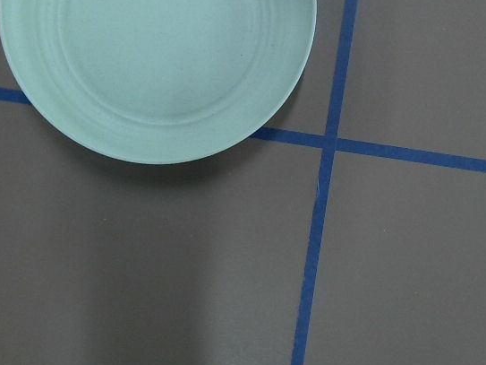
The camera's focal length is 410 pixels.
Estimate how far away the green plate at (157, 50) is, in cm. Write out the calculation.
Physical size ≈ 21.5 cm
Edges: (8, 62), (306, 62)
Apparent size = 306 - 8 = 298 px
Distance = focal length * physical size / apparent size = 410 * 21.5 / 298 = 29.6 cm
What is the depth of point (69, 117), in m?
0.306
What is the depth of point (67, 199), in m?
0.329
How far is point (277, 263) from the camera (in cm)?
33.5
